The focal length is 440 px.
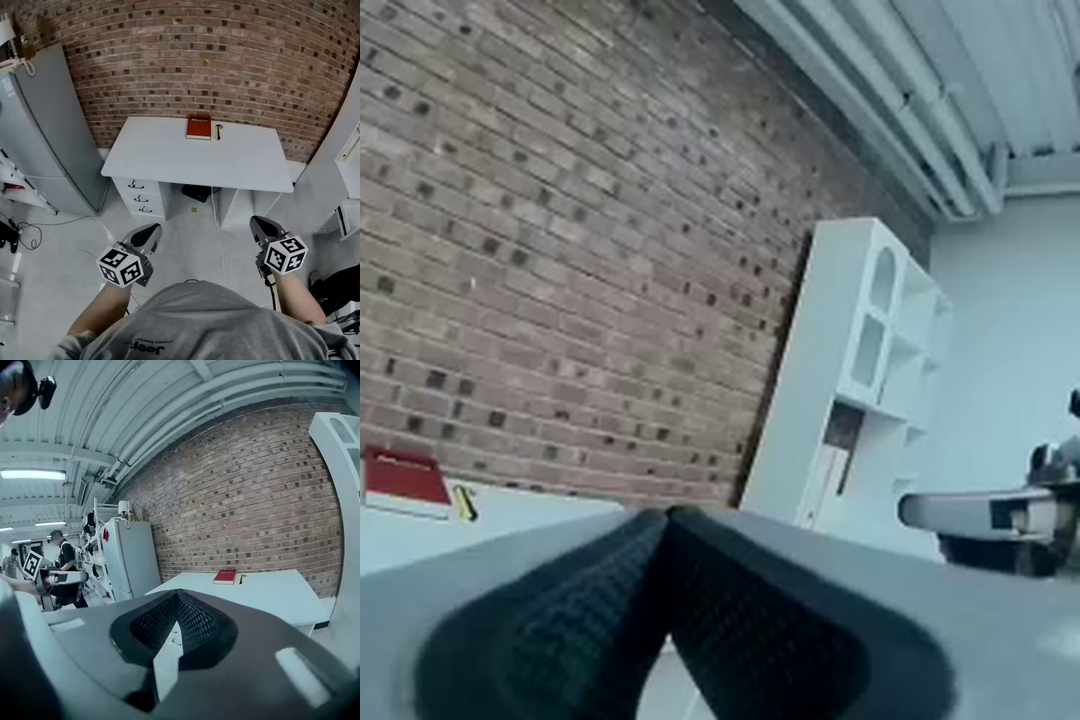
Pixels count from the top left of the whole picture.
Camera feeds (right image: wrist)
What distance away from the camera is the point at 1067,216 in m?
2.118

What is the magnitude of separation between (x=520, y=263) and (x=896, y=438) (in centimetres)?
172.8

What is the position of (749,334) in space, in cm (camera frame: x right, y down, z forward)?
(10.9, -9.6, 163.2)

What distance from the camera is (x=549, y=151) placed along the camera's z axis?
1020mm

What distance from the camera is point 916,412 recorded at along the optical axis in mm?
2100

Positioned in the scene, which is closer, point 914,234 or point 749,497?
point 749,497

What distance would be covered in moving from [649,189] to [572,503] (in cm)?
94.8

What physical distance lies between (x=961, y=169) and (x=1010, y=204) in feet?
1.398

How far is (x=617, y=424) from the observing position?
4.305 feet

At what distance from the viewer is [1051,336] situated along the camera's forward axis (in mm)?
2049

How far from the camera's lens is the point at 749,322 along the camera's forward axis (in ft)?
5.323

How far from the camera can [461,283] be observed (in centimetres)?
93.9

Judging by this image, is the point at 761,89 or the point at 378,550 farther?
the point at 761,89

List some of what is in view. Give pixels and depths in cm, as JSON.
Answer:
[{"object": "book", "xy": [405, 489], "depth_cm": 75.6}]

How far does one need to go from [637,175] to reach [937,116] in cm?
135.2

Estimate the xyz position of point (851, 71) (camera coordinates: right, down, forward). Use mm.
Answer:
(591, -1204, 1628)

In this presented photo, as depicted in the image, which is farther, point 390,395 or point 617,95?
point 617,95

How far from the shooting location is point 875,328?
1.661 metres
